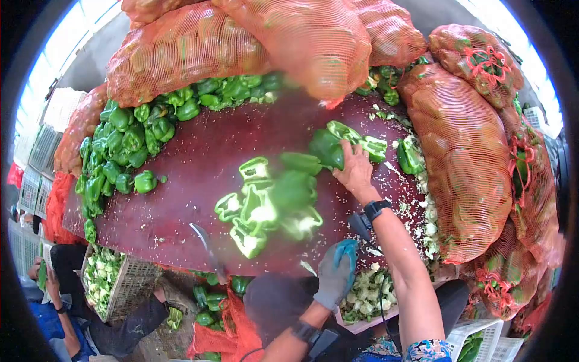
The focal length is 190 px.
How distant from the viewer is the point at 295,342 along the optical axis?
270 mm

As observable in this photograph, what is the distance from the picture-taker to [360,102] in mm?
642

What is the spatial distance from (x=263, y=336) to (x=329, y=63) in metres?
0.537

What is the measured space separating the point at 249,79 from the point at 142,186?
1.769 ft

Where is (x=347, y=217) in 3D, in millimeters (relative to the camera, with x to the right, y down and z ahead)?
(157, 71, 477)

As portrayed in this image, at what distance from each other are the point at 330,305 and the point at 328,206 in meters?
0.267

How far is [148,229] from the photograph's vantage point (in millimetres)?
484

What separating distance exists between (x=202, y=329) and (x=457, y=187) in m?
1.042

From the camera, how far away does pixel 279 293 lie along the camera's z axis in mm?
343

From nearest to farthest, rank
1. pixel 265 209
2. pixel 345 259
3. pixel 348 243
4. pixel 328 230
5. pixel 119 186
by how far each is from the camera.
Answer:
pixel 345 259, pixel 348 243, pixel 265 209, pixel 328 230, pixel 119 186

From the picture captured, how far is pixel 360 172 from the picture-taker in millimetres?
418

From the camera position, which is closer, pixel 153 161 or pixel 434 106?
pixel 434 106

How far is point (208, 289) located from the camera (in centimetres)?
68.0

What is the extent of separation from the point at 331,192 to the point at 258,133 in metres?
0.310

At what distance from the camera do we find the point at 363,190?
39.8 centimetres

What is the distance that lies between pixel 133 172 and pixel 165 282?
1.822 feet

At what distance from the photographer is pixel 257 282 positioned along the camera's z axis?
1.242 feet

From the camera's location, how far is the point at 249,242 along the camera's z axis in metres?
0.434

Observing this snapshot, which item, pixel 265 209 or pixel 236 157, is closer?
pixel 265 209

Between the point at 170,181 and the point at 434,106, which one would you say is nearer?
the point at 434,106

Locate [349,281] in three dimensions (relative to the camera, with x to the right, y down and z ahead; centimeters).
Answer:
(11.3, 16.8, 30.1)

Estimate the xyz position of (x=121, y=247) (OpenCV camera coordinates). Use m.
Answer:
(-0.618, 0.211, 0.451)

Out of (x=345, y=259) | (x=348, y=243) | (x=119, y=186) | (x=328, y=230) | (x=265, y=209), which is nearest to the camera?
(x=345, y=259)
